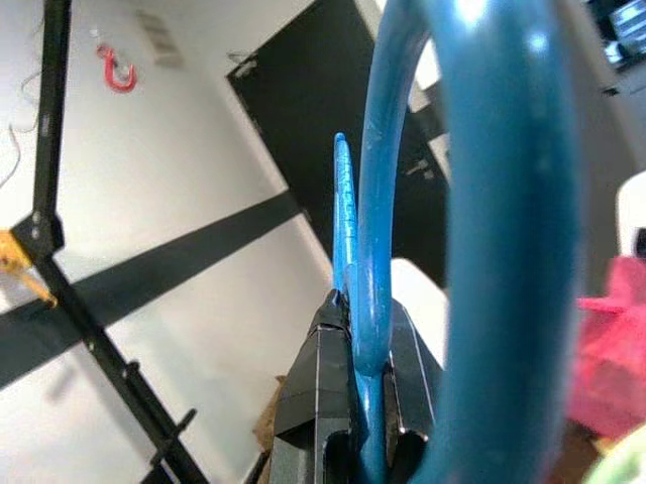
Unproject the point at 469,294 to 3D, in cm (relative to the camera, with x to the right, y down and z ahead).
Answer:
(1.5, 0.6, 4.2)

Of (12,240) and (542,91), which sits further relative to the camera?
(12,240)

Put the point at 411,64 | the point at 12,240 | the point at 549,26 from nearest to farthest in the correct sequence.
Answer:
the point at 549,26, the point at 411,64, the point at 12,240

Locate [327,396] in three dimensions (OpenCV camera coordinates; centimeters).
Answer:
(0.0, 2.6, 6.6)

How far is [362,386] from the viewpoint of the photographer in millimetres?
71

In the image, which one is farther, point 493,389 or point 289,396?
point 289,396

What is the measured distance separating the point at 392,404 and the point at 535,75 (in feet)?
0.168

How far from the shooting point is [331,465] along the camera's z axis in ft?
0.196

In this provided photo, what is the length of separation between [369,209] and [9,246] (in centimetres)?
135.4

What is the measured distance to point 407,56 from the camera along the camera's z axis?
0.204ft

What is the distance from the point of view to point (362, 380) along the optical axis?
2.82 inches

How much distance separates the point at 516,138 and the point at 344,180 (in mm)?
107

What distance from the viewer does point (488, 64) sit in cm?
3.8

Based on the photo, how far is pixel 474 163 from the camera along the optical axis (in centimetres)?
4.0

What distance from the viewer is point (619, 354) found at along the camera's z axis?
414 millimetres

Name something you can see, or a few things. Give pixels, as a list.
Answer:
- blue plastic hanger [475,202]
- black rack pole [51,202]

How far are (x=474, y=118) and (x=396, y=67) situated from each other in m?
0.029

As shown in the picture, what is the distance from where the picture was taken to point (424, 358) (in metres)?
0.073
